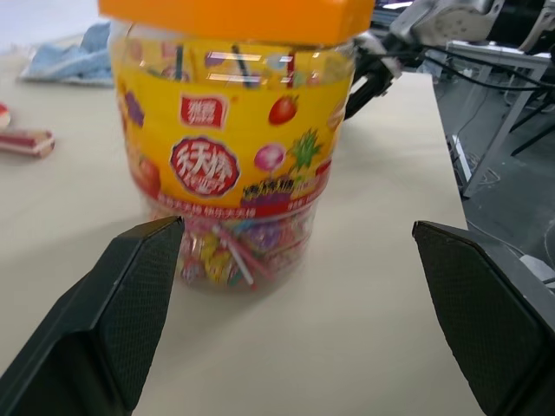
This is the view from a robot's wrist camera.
need distance pixel x=136, y=375 to pixel x=283, y=215
Measure in centimeters. Format: JSON
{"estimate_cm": 13.0}

Does pixel x=206, y=68 appear closer to the camera than pixel x=284, y=308 in this picture? Format: JSON
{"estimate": true}

Is pixel x=239, y=195 further away from the camera than pixel x=266, y=276? Format: JSON
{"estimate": false}

Compute the depth of pixel x=136, y=375 in camera coordinates. Measure in centimeters. Format: JSON
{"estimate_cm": 6.8}

